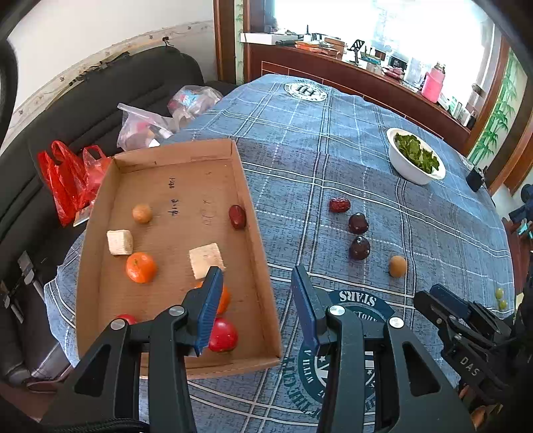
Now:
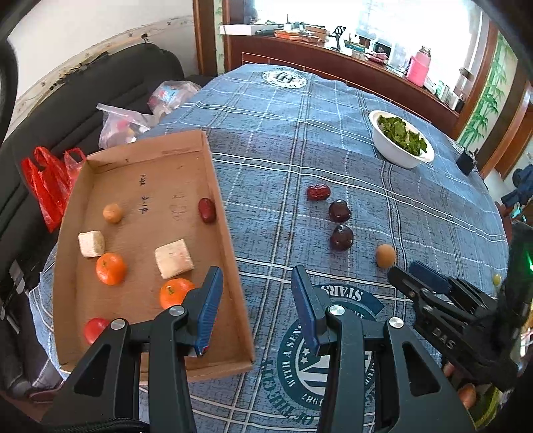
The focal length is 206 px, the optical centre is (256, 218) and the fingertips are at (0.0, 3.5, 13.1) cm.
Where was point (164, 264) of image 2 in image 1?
[198, 266]
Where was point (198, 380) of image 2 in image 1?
[221, 375]
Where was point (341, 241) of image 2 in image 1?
[359, 251]
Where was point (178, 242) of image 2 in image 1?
[211, 245]
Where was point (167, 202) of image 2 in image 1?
[197, 206]
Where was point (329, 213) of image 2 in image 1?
[349, 225]
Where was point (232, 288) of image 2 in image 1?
[262, 291]
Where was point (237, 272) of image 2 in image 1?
[267, 277]
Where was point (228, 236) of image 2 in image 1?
[260, 243]
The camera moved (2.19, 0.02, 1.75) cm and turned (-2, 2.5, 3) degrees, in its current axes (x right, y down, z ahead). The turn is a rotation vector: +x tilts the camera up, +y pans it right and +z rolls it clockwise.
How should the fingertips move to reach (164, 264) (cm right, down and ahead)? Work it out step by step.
Match in image 1: (198, 266)
Lens distortion: too large to triangulate
Depth: about 17.4 cm
Right of the camera: about -8.5 cm
Down from the camera: about 4.3 cm
From the fingertips = (right, down, depth) - fingertips = (-8.5, 4.3, 17.4) - (0.0, 3.5, 13.1) = (-8.5, 0.8, 4.3) cm
Between the fingers? no
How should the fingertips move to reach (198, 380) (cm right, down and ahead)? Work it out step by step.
Match in image 1: (221, 375)
Lens distortion: too large to triangulate
Depth: about 11.6 cm
Right of the camera: about -4.4 cm
Down from the camera: about 12.3 cm
From the fingertips = (right, down, depth) - fingertips = (-4.4, 12.3, 11.6) - (0.0, 3.5, 13.1) = (-4.4, 8.8, -1.5) cm
Between the fingers? no
